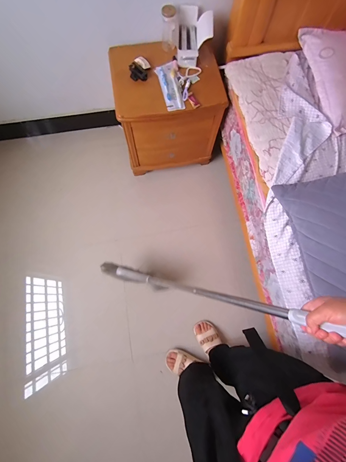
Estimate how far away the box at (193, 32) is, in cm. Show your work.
Opposite edges: (195, 5), (193, 68)
Physical size ≈ 25.9 cm
Apparent size = √((195 − 193)² + (68 − 5)²) = 63 px
Focal length ≈ 240 px
Distance from the camera = focal length × physical size / apparent size = 240 × 25.9 / 63 = 98.7 cm
